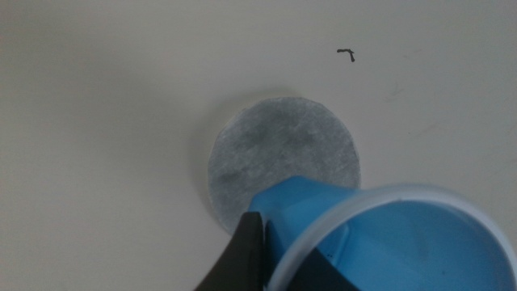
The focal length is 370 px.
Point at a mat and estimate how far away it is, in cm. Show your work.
Location: (282, 153)
Edge pixels: (208, 181), (346, 130)
Apparent size = sqrt((346 - 208)**2 + (181 - 130)**2) = 147 px
True size ~ 8.5 cm
Depth = focal length * true size / apparent size = 370 * 8.5 / 147 = 21.4 cm
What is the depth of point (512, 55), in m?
0.242
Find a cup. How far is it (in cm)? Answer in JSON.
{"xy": [388, 242], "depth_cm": 18.4}
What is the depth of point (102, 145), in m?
0.197
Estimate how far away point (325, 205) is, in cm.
20.6
